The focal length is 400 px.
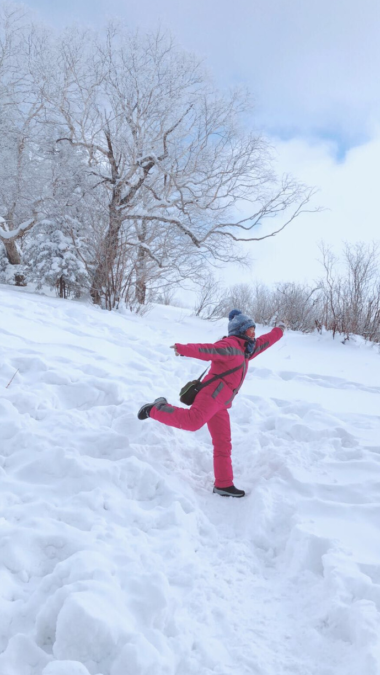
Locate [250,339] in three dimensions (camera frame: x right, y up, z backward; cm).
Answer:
(50, -2, -326)

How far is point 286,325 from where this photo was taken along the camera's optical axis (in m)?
3.80

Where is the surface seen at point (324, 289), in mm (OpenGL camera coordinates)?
(3317, 1174, -9966)

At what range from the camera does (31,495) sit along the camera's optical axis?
88.6 inches

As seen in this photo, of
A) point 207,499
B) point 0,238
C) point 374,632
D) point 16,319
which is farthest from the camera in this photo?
point 0,238

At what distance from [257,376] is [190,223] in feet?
34.1

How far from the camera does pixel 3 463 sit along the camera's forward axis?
2545 mm

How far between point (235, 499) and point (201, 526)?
0.44 metres

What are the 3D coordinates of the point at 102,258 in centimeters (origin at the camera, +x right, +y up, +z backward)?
(-223, 201, -1034)

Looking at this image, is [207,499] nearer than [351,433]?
Yes

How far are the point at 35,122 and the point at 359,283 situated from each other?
12390mm

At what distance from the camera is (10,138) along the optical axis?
13.9 m

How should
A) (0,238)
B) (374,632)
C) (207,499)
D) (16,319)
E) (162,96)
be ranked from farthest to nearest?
(0,238) → (162,96) → (16,319) → (207,499) → (374,632)

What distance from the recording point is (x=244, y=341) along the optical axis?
322 cm

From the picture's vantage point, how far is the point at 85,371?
4.28 metres

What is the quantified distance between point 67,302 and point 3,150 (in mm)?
7662

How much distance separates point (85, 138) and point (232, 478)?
14273 mm

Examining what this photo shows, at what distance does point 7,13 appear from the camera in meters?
14.1

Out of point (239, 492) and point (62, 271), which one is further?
point (62, 271)

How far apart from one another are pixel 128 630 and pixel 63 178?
14769 millimetres

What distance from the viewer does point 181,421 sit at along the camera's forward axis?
2.95 metres

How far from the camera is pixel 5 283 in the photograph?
17631mm

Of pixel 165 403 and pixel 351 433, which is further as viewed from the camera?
pixel 351 433
